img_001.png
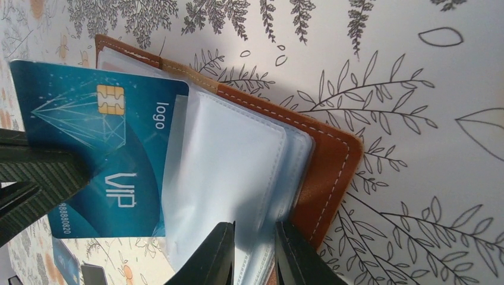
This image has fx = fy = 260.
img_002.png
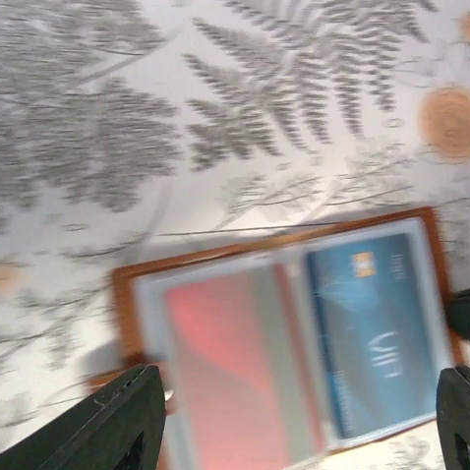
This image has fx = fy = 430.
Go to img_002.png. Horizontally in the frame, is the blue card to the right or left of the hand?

right

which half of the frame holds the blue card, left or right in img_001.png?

left

